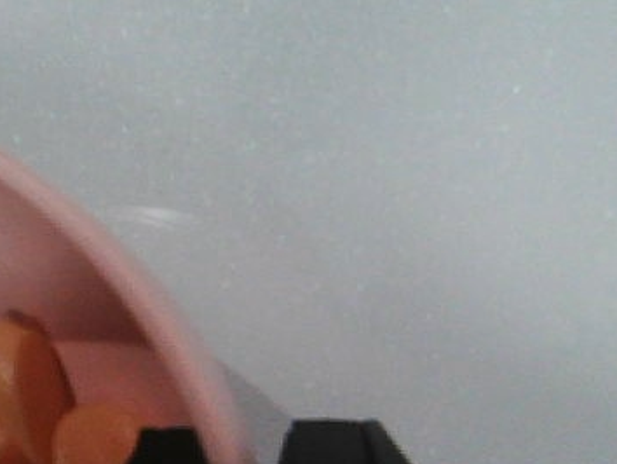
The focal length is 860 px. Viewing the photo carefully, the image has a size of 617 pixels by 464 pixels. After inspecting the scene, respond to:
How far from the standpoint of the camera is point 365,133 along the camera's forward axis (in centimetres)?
15.8

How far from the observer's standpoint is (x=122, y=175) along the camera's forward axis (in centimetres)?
16.5

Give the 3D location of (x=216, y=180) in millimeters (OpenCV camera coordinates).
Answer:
(-17, -10, 162)

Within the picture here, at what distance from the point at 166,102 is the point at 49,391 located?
5.9 cm

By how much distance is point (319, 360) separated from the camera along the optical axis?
0.15m

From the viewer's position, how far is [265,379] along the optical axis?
0.513 ft

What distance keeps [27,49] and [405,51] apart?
75mm

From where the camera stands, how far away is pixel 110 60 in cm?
16.8

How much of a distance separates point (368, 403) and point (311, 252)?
0.095 ft

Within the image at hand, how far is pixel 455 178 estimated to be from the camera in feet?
0.51

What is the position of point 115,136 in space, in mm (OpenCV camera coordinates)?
(-38, -19, 166)

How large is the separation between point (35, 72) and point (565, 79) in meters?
0.10

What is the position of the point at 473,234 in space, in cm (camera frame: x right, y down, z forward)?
(2.9, 0.1, 15.4)

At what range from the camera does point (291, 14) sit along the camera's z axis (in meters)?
0.16

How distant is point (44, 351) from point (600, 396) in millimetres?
94

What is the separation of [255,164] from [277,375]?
39 mm

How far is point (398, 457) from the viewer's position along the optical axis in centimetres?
10.2

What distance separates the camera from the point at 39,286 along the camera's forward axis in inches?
5.56
